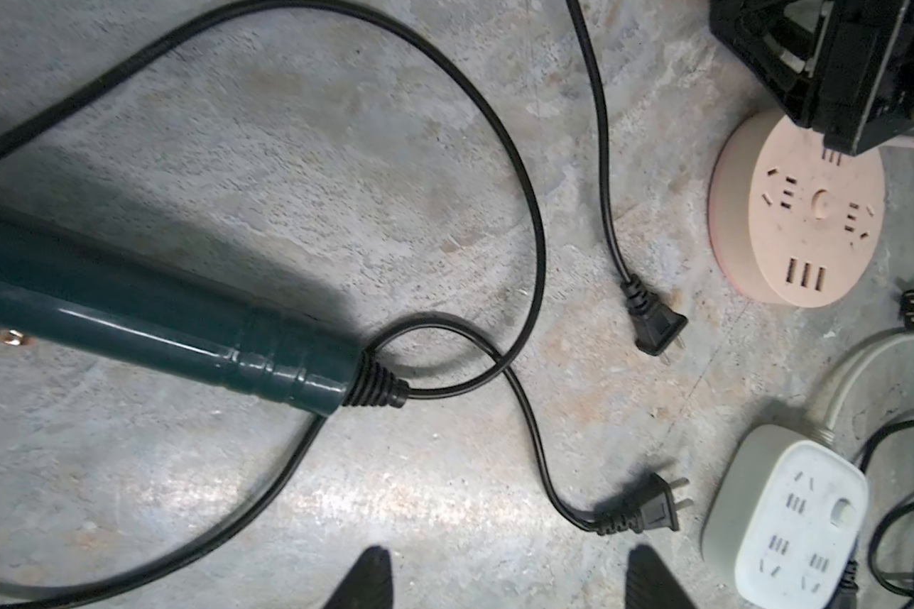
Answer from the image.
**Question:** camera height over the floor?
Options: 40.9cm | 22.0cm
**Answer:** 22.0cm

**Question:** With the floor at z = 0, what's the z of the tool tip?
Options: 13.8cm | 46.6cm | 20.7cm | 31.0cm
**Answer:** 13.8cm

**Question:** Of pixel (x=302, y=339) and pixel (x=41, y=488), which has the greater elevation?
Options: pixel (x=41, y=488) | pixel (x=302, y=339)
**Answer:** pixel (x=302, y=339)

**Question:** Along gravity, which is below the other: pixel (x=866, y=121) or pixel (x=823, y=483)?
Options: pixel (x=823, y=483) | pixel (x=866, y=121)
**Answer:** pixel (x=823, y=483)

